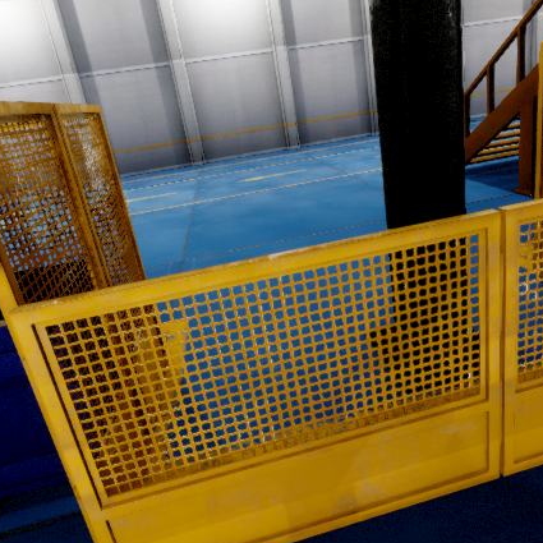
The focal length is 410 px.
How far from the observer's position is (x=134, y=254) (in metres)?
3.52

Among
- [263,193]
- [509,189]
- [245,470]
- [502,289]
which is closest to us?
[502,289]

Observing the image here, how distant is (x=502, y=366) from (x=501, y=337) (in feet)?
0.50

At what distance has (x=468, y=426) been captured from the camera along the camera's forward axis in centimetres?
214

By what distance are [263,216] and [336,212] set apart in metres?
1.44

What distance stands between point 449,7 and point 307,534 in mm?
2988

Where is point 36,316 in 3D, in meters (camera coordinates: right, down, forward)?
(-0.85, 0.15, 1.58)

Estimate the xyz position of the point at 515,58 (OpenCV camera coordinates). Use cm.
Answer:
(1121, -983, 1707)

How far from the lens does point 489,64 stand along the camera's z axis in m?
6.59

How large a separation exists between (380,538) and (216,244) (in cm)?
514

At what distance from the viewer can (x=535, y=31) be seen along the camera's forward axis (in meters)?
16.5

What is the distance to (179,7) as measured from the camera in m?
14.8

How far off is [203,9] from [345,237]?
13.6 m

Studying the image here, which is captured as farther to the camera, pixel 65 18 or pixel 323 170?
pixel 65 18

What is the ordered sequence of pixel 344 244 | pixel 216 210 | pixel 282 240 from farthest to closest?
1. pixel 216 210
2. pixel 282 240
3. pixel 344 244

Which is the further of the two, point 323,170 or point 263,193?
point 323,170

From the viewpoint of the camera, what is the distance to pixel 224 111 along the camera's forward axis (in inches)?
647

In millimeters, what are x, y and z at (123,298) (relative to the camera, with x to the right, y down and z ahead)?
(-552, 87, 1598)

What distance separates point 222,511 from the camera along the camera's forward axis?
2.09 m

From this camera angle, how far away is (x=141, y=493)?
6.50ft

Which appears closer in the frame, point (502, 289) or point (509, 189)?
point (502, 289)

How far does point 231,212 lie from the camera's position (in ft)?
28.0

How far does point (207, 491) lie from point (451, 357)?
4.21ft
